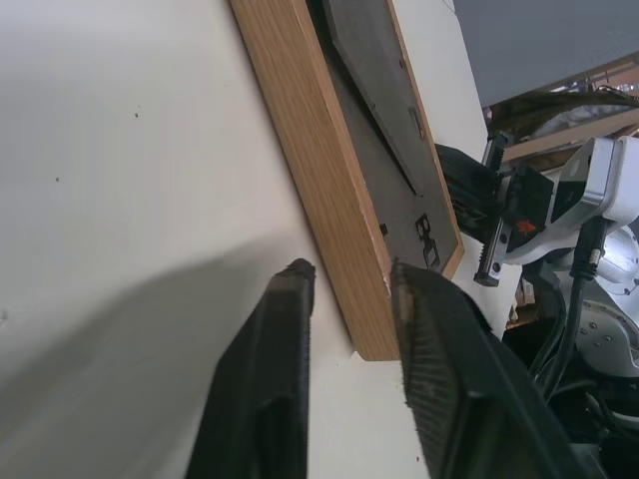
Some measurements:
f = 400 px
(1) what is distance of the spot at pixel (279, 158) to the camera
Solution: 0.138 metres
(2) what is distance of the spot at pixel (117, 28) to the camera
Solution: 0.095 metres
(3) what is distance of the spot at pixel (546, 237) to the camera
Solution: 0.225 metres
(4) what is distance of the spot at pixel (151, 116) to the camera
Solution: 0.098 metres
